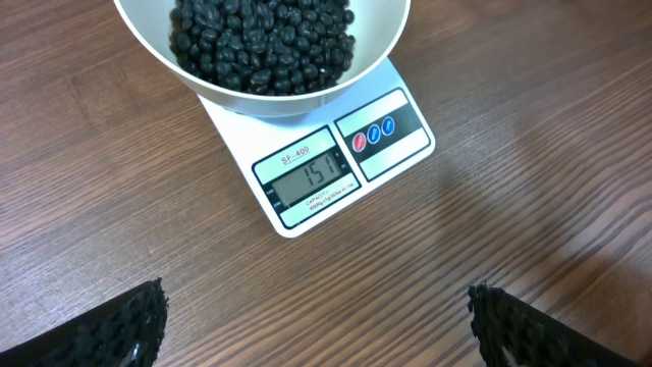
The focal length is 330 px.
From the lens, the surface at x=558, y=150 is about 32 centimetres away.
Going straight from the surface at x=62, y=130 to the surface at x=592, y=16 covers 53 centimetres.
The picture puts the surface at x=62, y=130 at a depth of 24 centimetres.
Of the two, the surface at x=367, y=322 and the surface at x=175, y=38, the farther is the surface at x=367, y=322.
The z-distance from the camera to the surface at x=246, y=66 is 21 centimetres.
